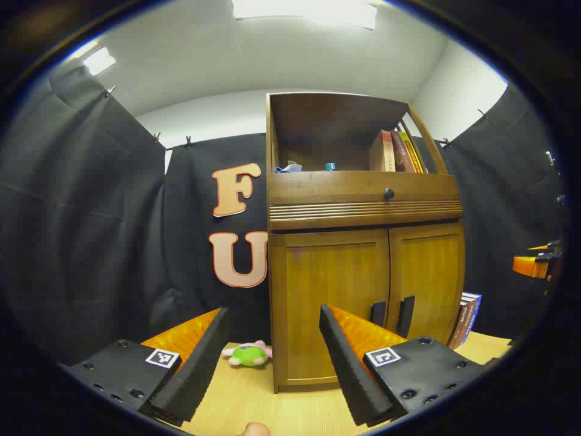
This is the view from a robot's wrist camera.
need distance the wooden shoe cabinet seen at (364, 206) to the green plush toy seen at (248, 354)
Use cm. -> Somewhere around 66.8 cm.
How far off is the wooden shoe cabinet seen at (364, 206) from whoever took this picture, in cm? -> The wooden shoe cabinet seen at (364, 206) sits about 43.3 cm away.
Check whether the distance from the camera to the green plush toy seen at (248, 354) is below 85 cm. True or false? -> true
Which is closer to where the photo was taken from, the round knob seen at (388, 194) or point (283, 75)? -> Pretty sure it's the round knob seen at (388, 194).
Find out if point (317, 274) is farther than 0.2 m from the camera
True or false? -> true
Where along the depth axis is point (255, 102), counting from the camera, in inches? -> 59.8 in, roughly.
